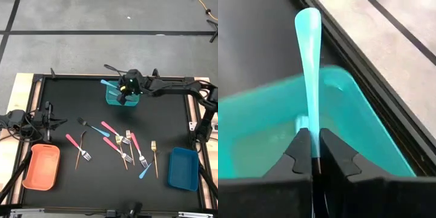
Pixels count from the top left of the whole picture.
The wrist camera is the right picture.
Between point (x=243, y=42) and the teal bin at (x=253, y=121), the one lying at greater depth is point (x=243, y=42).
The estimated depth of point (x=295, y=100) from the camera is 19.1 cm.
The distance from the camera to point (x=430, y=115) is 129.5 cm.
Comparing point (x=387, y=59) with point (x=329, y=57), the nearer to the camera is point (x=329, y=57).
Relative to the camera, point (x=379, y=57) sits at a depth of 145.8 cm.
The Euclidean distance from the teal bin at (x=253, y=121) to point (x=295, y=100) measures 4.6 cm.
